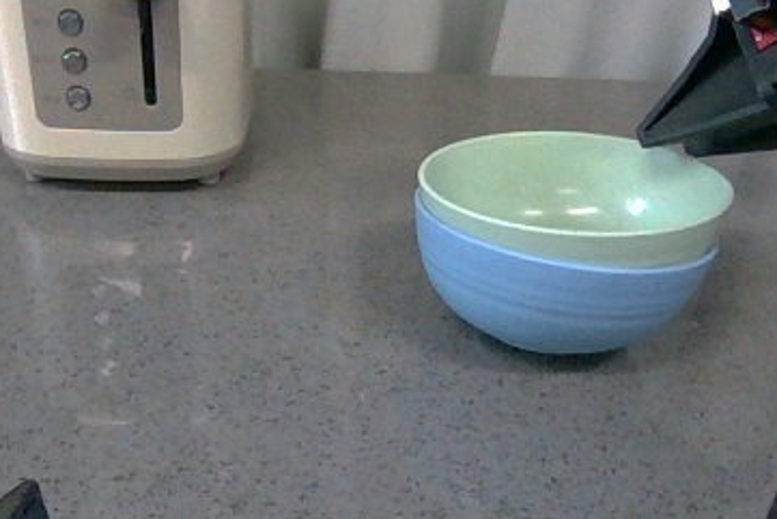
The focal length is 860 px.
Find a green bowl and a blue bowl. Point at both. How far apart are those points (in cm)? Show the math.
Green bowl: at (541, 192), depth ≈ 44.0 cm
Blue bowl: at (541, 304), depth ≈ 33.8 cm
Offset across the image ≈ 6.7 cm
Depth offset = 44.0 − 33.8 = 10.2 cm
Distance = √(offset across the image² + depth offset²) = √(6.7² + 10.2²) = 12.2 cm
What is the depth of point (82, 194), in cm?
52.1
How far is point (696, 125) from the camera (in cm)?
37.1
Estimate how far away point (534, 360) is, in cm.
38.7
